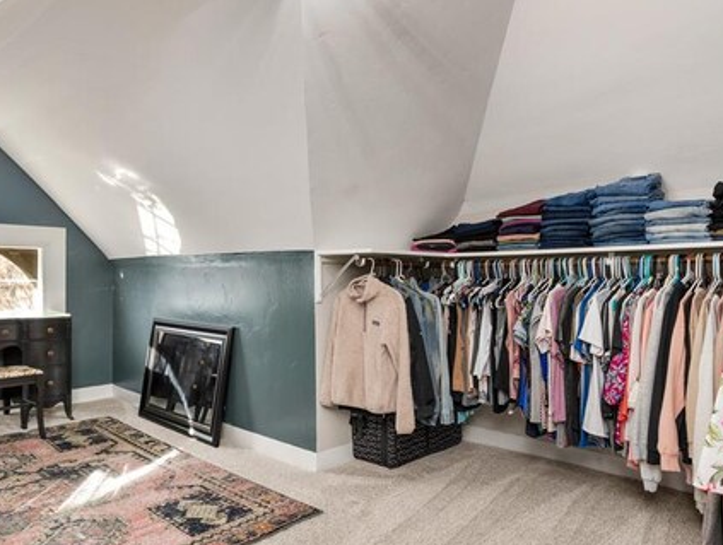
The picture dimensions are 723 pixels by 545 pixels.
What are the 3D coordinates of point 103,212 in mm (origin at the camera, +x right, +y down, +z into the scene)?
(-2251, -517, 4686)

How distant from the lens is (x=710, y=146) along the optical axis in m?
3.02

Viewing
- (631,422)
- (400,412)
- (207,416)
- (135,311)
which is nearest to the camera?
(631,422)

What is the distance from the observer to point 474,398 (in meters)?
3.47

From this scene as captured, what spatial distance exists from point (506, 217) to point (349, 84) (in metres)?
1.42

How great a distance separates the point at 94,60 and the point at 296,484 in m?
2.62

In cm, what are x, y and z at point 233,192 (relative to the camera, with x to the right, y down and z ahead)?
(-82, -51, 345)

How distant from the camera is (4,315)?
4.70 metres

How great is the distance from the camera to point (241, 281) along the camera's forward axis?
156 inches

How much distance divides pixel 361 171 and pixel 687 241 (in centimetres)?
173

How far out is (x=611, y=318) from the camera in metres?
2.79

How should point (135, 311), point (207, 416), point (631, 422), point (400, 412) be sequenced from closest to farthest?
1. point (631, 422)
2. point (400, 412)
3. point (207, 416)
4. point (135, 311)

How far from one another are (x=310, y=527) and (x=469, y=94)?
103 inches

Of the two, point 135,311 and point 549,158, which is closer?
point 549,158

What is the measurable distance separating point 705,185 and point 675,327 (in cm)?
102

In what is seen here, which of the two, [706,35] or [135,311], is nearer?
[706,35]

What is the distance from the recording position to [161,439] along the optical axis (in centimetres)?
394

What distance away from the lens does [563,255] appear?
3.38 metres

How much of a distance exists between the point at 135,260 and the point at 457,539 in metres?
3.90

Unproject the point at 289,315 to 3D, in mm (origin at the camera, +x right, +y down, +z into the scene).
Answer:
(-478, 284, 3586)

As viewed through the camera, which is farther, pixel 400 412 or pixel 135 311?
pixel 135 311

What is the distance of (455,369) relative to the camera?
3499mm

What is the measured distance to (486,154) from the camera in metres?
3.80
